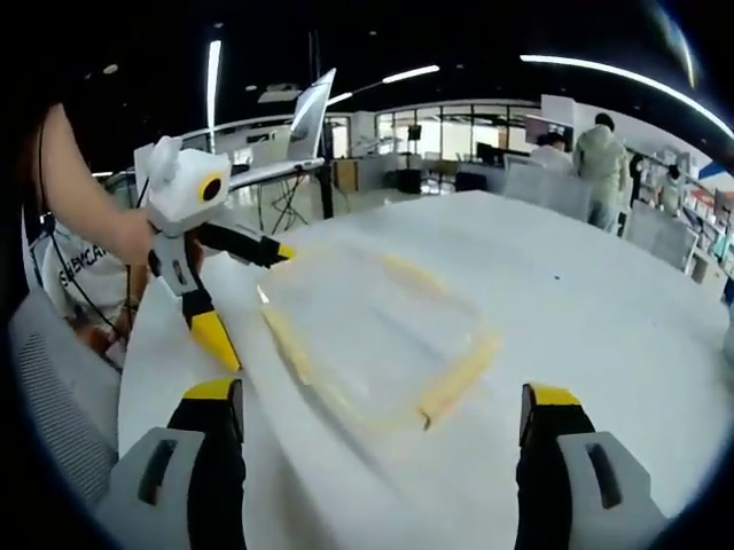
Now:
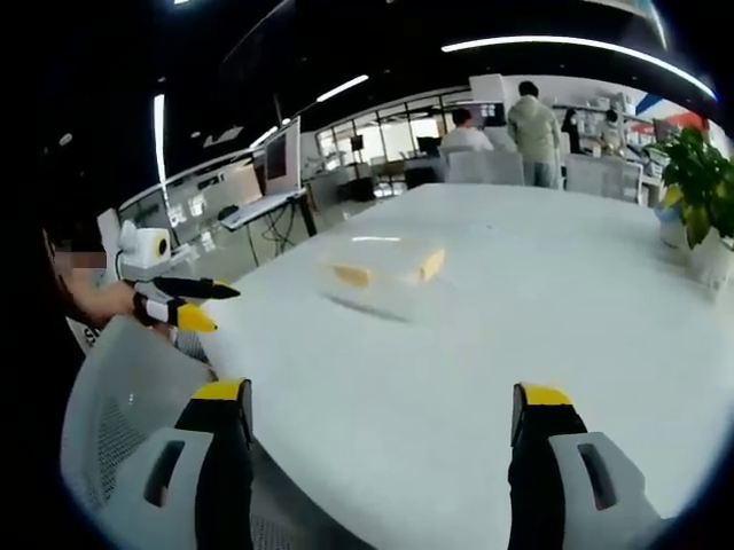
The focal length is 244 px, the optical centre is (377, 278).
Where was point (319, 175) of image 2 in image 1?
[369, 156]
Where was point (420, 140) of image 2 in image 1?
[479, 145]
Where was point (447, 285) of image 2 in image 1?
[474, 390]
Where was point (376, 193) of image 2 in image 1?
[423, 188]
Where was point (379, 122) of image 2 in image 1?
[441, 118]
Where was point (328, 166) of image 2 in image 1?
[380, 150]
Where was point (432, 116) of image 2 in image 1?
[496, 126]
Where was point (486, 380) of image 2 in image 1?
out of view
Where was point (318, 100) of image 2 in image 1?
[383, 80]
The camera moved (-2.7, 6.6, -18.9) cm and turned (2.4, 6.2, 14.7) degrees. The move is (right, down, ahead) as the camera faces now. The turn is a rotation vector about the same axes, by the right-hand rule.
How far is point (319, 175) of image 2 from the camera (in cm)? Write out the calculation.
In image 1: (369, 156)
Lens distortion: too large to triangulate
Estimated depth ≈ 487.5 cm
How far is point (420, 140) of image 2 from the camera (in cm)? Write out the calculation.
In image 1: (479, 145)
Lens distortion: too large to triangulate
Estimated depth ≈ 463.5 cm
